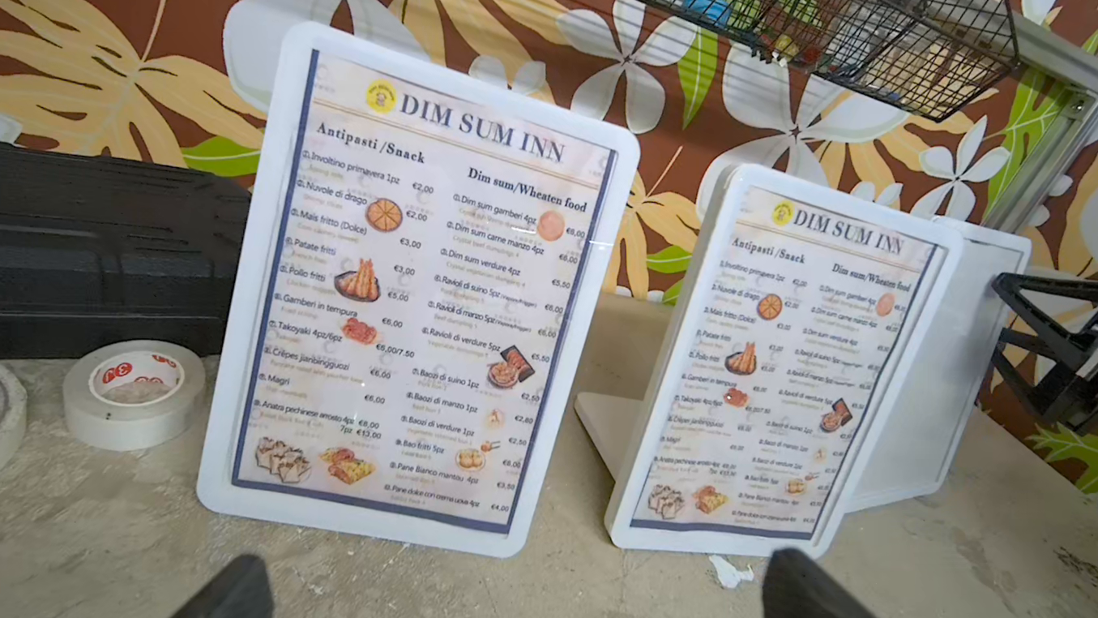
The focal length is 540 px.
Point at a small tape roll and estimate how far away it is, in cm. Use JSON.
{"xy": [134, 388], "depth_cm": 30.5}
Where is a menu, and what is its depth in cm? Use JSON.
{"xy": [793, 351], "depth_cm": 31.9}
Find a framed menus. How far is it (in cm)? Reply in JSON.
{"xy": [437, 206], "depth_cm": 25.7}
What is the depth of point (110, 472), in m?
0.27
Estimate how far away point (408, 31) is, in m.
0.50
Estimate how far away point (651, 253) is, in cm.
67.0
